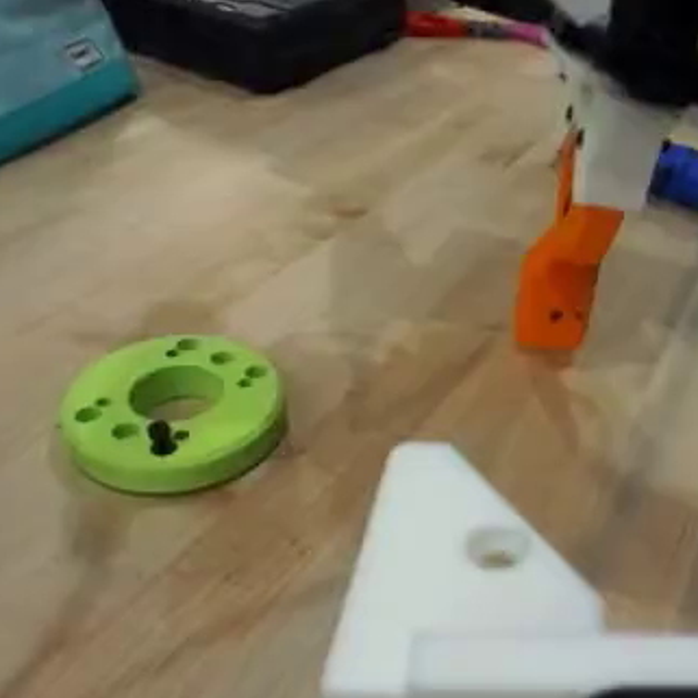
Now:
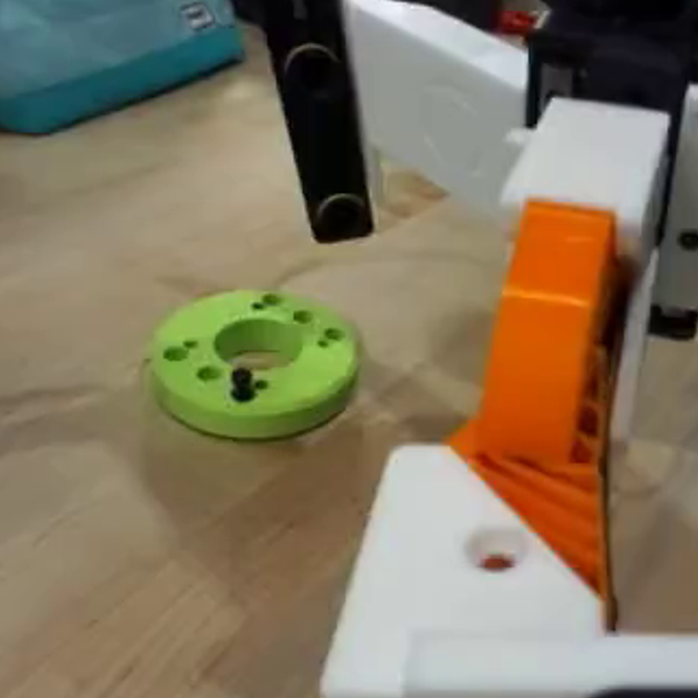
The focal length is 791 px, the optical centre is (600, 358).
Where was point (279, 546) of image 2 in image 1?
[217, 600]
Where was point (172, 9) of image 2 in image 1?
[55, 50]
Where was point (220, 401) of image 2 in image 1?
[141, 457]
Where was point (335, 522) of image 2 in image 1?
[275, 567]
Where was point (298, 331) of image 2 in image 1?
[218, 374]
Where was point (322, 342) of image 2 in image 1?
[244, 382]
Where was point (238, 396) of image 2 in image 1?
[158, 451]
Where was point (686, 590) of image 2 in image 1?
[643, 586]
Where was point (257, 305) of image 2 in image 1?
[172, 352]
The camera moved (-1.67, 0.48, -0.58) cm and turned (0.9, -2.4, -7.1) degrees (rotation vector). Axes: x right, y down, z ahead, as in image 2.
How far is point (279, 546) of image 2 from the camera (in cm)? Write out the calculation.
In image 1: (217, 600)
Lens distortion: small
Corrected for the turn = (217, 600) rotated by (-0.9, 2.4, 7.1) degrees = (228, 562)
Disparity in x = 228 − 279 = -51 px
Pixels from centre = 228 − 600 = -372 px
Depth = (focal length × move right − pixels from centre × move ahead) / disparity = (791 × (-1.67) − (-372) × (-0.58)) / (-51) = (-1320.97 − 215.76) / (-51) = -1536.73 / (-51) = 30.1 cm
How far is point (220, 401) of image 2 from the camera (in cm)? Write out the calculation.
In image 1: (141, 457)
Lens distortion: small
Corrected for the turn = (141, 457) rotated by (-0.9, 2.4, 7.1) degrees = (174, 413)
Disparity in x = 174 − 220 = -46 px
Pixels from centre = 174 − 600 = -426 px
Depth = (focal length × move right − pixels from centre × move ahead) / disparity = (791 × (-1.67) − (-426) × (-0.58)) / (-46) = (-1320.97 − 247.08) / (-46) = -1568.05 / (-46) = 34.1 cm
